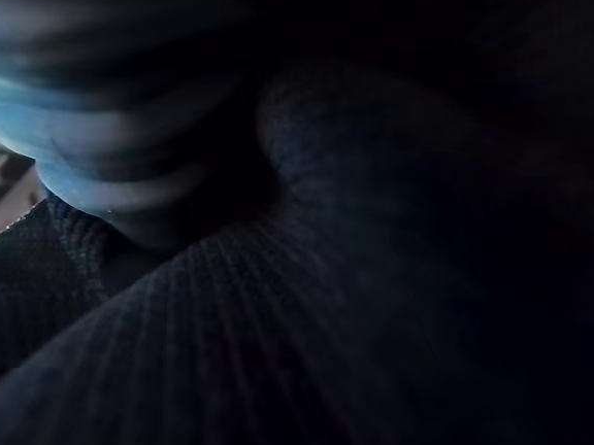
Report the depth value at the point at [567, 160].
1: 0.058 metres
2: 0.268 metres
3: 0.027 metres
4: 0.124 metres
1
Which sits closer to the camera, the point at [494, 23] or the point at [278, 342], in this frame?
1: the point at [278, 342]
2: the point at [494, 23]
1
Estimate how far from the lens the point at [552, 56] is.
1: 0.037 metres
2: 0.218 metres
3: 0.120 metres
4: 0.066 metres
4
What's the camera depth reading for the point at [174, 360]?
1: 0.088 metres
2: 0.059 metres
2
Give the depth of the point at [507, 164] relative to the camera.
1: 0.117 metres
2: 0.056 metres
3: 0.013 metres
4: 0.027 metres
2
how far apart the point at [567, 160] and the point at [494, 23]
1: 0.059 metres
2: 0.015 metres
3: 0.030 metres
4: 0.117 metres
3
What's the distance to the point at [410, 145] from the camera position?
1: 0.031 metres
2: 0.100 metres
3: 0.180 metres
4: 0.056 metres
4
What is the distance between the point at [174, 360] and the point at [410, 145], measured point to point?
1: 0.057 metres
2: 0.110 metres
3: 0.413 metres
4: 0.213 metres
1
